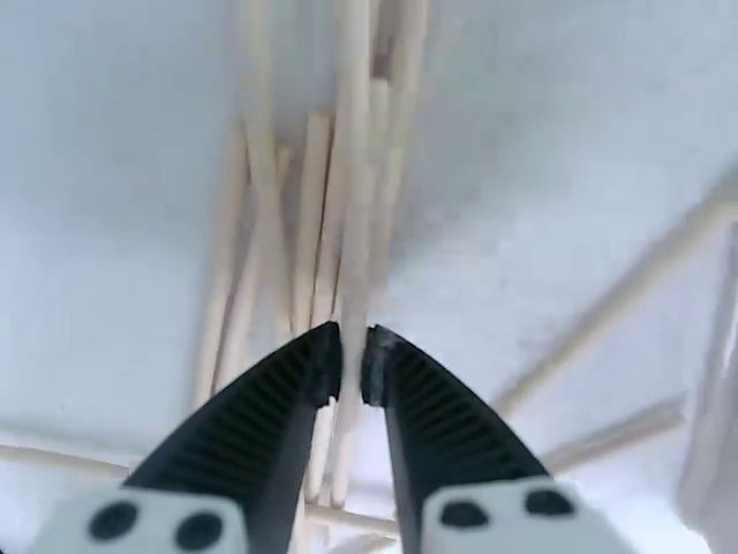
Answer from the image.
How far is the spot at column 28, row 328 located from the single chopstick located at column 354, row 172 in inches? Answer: It comes to 4.4 inches.
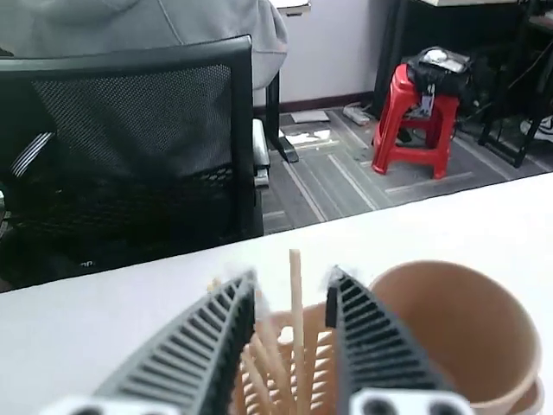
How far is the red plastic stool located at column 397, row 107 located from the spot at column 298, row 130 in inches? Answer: It comes to 19.3 inches.
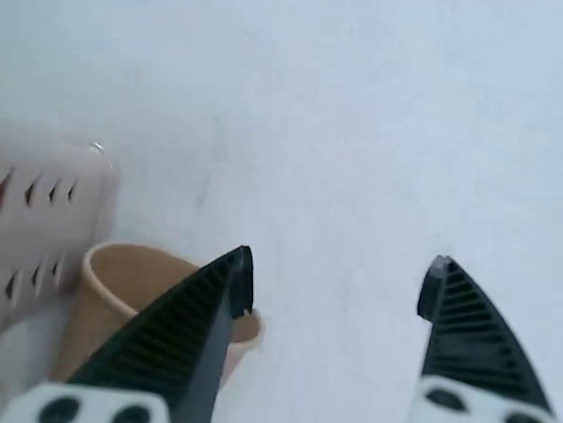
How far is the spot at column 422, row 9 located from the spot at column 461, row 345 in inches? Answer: It comes to 7.3 inches.
